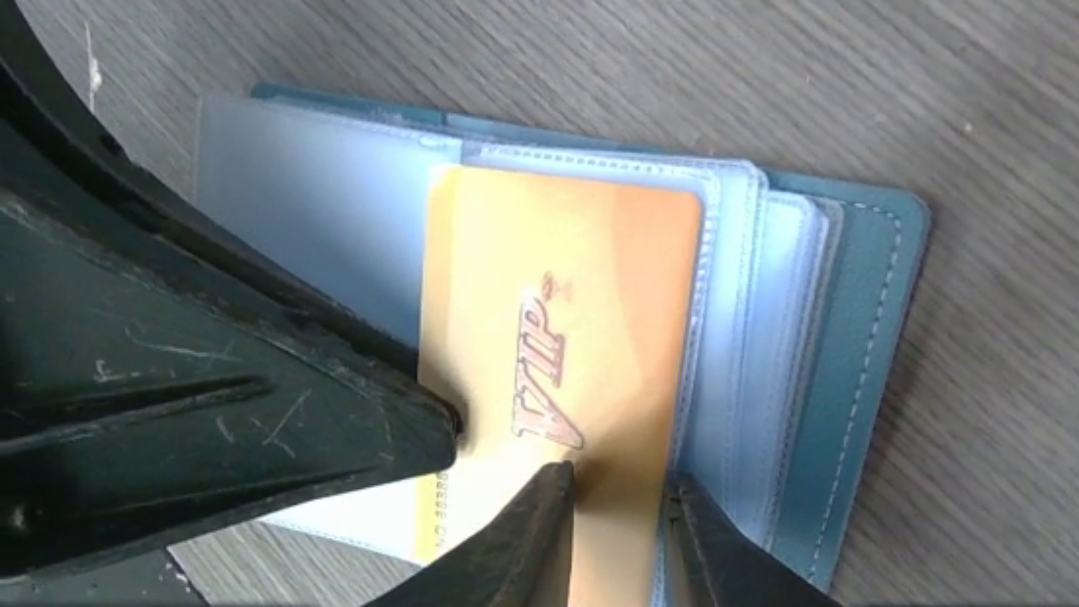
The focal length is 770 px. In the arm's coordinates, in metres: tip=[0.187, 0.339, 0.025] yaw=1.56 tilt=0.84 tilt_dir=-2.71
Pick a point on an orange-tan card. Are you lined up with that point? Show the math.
Orange-tan card: at (555, 277)
Where the gripper would land if lowered straight down: (617, 486)
Error right in the picture ≈ -0.011 m
Error up in the picture ≈ 0.040 m
Picture right, in the arm's axes = (cos(yaw), sin(yaw)) = (cos(1.56), sin(1.56)) = (0.011, 1.000)
Picture up, in the arm's axes = (-sin(yaw), cos(yaw)) = (-1.000, 0.011)
Move = error right × picture right + error up × picture up = -0.011 × (0.011, 1.000) + 0.040 × (-1.000, 0.011) = (-0.040, -0.011) m
Goal = tip + move = (0.187, 0.339) + (-0.040, -0.011) = (0.147, 0.328) m
Length of the move = √((-0.040)² + (-0.011)²) = 0.041 m
Lined up (within 0.02 m)? 0.041 ≥ 0.02, so no
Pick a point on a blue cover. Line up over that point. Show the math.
Blue cover: at (886, 220)
Where the gripper would land if lowered straight down: (617, 486)
Error right in the picture ≈ 0.047 m
Error up in the picture ≈ 0.050 m
Picture right, in the arm's axes = (cos(yaw), sin(yaw)) = (cos(1.56), sin(1.56)) = (0.011, 1.000)
Picture up, in the arm's axes = (-sin(yaw), cos(yaw)) = (-1.000, 0.011)
Move = error right × picture right + error up × picture up = 0.047 × (0.011, 1.000) + 0.050 × (-1.000, 0.011) = (-0.049, 0.048) m
Goal = tip + move = (0.187, 0.339) + (-0.049, 0.048) = (0.138, 0.387) m
Length of the move = √((-0.049)² + 0.048²) = 0.069 m
Lined up to begin with (within 0.02 m)? 0.069 ≥ 0.02, so no
